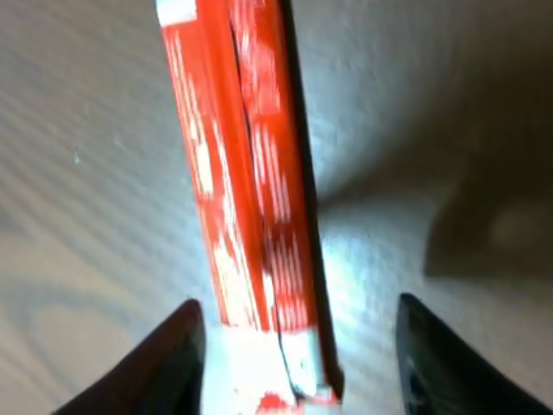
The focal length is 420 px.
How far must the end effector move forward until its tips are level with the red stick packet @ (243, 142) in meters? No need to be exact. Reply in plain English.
About 0.02 m along the axis.
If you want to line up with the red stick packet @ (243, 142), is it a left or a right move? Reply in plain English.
That's left.
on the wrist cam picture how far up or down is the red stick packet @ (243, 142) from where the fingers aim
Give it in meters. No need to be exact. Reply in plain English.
Target offset 0.04 m up.
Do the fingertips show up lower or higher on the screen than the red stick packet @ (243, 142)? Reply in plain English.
In the image, the fingertips appear lower than the red stick packet @ (243, 142).
